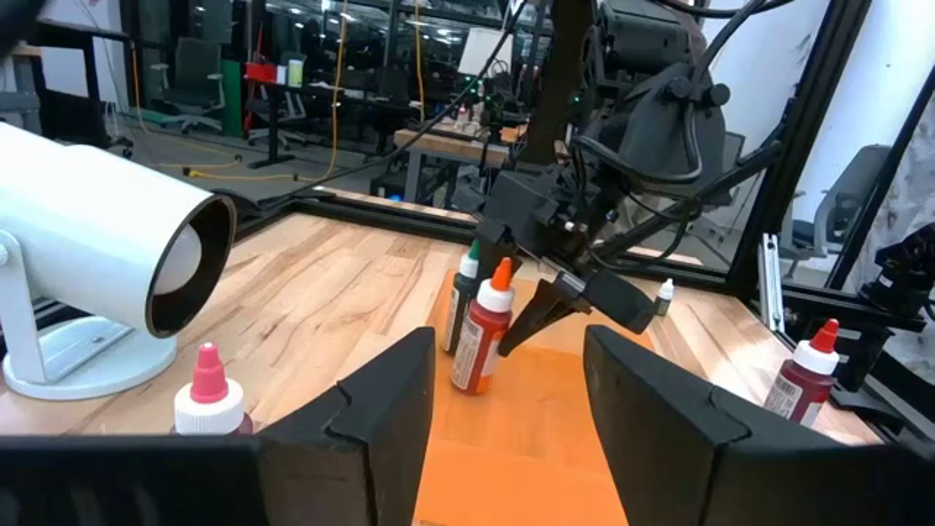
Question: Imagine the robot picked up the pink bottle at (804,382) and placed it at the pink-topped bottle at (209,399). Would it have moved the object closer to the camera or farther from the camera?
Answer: Closer.

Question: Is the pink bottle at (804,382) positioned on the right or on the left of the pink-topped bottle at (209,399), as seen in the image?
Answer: Right.

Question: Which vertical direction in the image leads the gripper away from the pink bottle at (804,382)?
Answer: Up.

